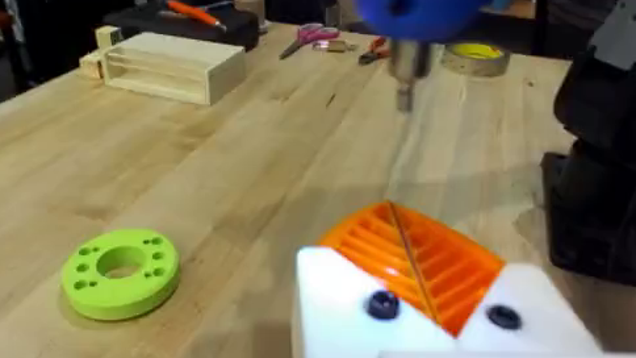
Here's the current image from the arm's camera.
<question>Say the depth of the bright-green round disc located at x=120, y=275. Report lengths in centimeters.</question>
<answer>37.5</answer>
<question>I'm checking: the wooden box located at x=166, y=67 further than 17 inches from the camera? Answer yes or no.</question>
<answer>yes</answer>
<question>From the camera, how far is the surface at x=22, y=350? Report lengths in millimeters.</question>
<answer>314</answer>
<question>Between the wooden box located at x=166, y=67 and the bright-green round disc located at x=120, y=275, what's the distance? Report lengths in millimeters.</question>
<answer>385</answer>
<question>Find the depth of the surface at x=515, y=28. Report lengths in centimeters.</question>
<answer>214.6</answer>
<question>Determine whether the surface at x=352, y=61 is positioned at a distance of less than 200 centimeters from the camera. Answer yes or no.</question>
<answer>yes</answer>
